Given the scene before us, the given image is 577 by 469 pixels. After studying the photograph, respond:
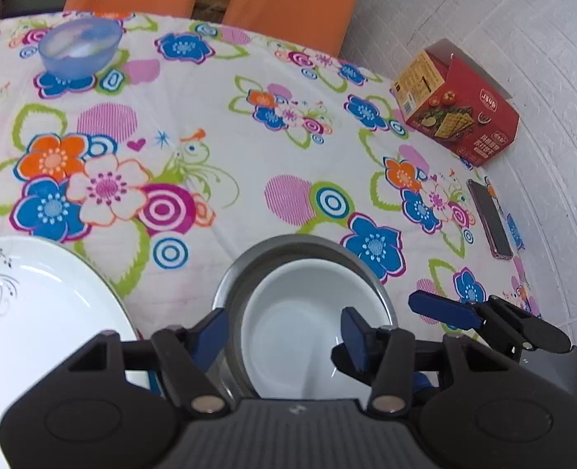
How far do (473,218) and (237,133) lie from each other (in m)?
0.41

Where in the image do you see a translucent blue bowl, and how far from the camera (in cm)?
(80, 48), 26.9 cm

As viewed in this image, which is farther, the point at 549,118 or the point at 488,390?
the point at 549,118

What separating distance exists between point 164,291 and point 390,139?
390 millimetres

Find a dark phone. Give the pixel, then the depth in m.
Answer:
(491, 225), 0.468 m

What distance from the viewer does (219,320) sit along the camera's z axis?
0.419ft

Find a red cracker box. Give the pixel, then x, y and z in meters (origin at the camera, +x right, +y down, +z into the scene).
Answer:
[456,105], at (0.289, -0.226, 0.445)

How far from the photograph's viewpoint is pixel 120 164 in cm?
23.9

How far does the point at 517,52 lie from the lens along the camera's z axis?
46.0 centimetres

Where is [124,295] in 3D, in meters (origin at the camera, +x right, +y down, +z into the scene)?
(-0.118, 0.043, 0.197)

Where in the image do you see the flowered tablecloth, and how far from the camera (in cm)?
[249,172], 29.6 cm

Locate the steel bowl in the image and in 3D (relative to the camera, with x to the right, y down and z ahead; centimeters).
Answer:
(274, 254), at (-1.0, 1.4, 21.6)

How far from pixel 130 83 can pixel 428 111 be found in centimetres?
46.0

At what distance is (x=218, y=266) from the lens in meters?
0.24

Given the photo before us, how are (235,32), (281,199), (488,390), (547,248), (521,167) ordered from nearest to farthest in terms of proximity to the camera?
(488,390), (281,199), (235,32), (547,248), (521,167)

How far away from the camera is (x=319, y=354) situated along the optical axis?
23.2 cm

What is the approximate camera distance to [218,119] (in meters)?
0.31

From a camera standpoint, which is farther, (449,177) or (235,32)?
(449,177)

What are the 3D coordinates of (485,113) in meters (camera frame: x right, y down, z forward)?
(0.359, -0.225, 0.448)

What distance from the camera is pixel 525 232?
496 millimetres

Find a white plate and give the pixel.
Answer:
(30,320)

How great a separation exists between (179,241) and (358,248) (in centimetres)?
17.7

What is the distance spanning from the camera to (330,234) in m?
0.30
